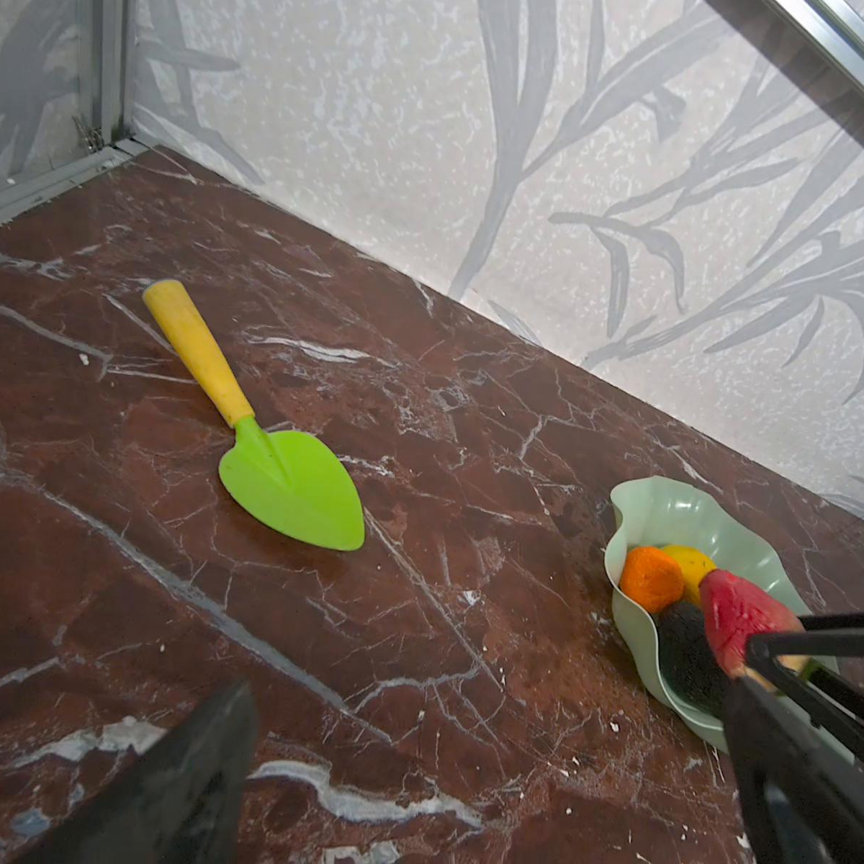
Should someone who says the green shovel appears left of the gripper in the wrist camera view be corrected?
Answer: No.
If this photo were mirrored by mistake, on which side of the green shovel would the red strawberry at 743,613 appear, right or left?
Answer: Left.
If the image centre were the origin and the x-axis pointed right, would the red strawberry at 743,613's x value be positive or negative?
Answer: Positive.
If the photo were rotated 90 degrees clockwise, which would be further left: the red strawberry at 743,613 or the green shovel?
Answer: The red strawberry.
